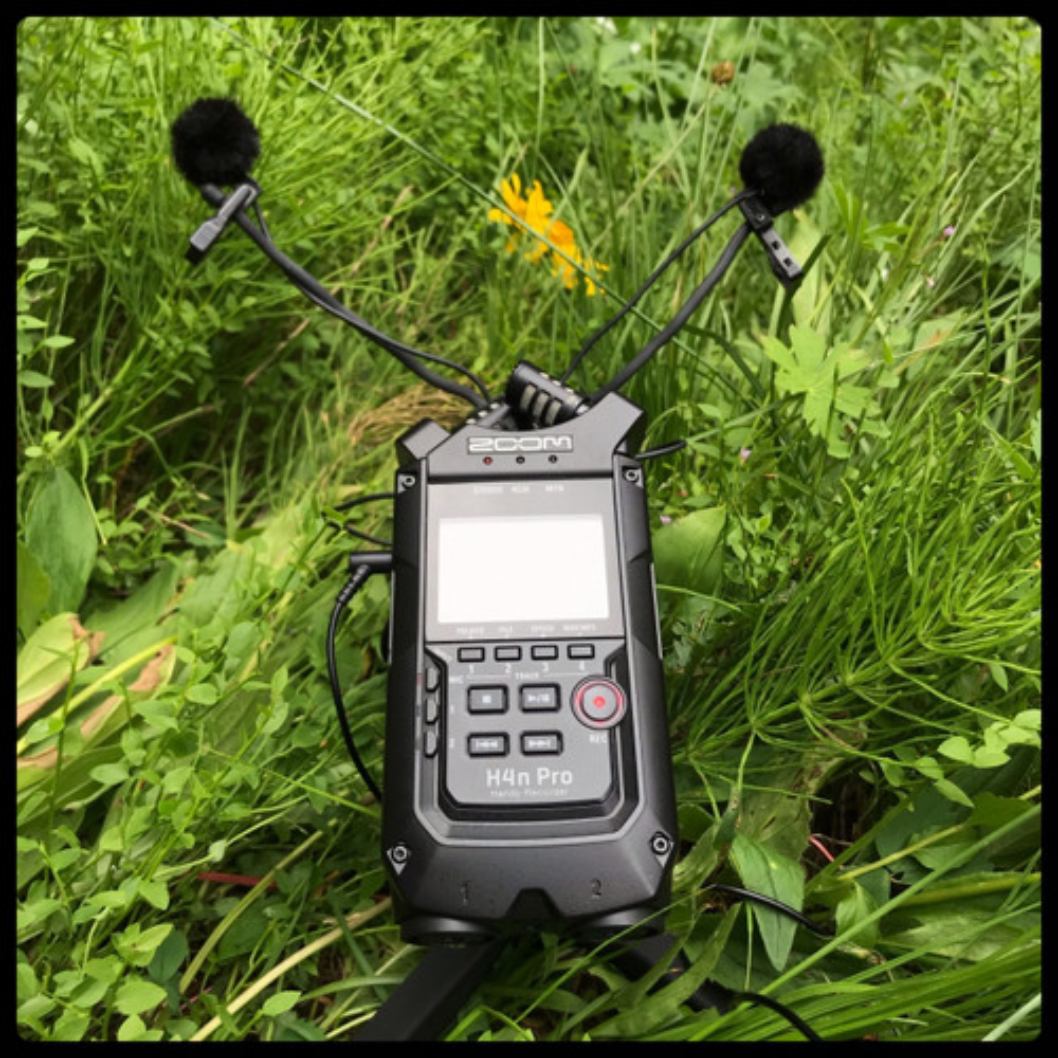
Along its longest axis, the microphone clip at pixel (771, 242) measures 29 millimetres.
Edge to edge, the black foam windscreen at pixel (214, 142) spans 24 millimetres.
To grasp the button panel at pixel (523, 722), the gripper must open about 51 millimetres.
